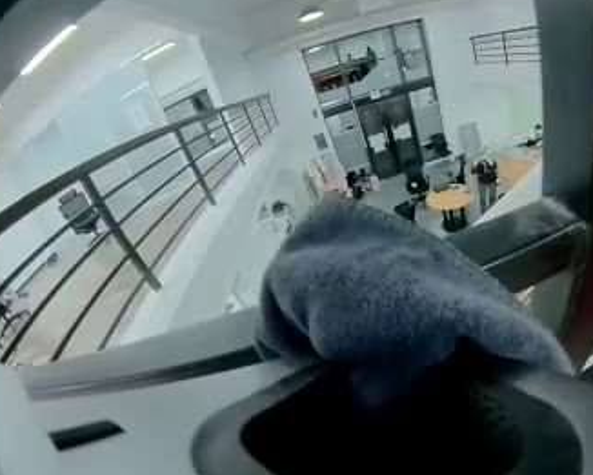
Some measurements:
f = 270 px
point (x=495, y=97) or the cloth located at (x=386, y=292) nearer to camera
Should be the cloth located at (x=386, y=292).
the depth at point (x=401, y=93)? A rough figure will do.
Estimated at 6.9 m.
What is the depth value of point (x=237, y=224)? A rough figure will do.
Its depth is about 2.8 m.
Tell me which of point (x=419, y=304) and point (x=164, y=270) sits nearer to the lens.
point (x=419, y=304)
How far into the scene is point (x=504, y=182), counting from the camera? A rough figure will do.
Maybe 4.5 m.
Estimate how far from the lens point (x=397, y=40) is. A rough figure will do.
Depth: 6.2 m.
How much distance lies between point (x=397, y=40) and the cloth located at (x=386, y=292), point to point? A rough figure will do.
They're about 8.6 m apart.
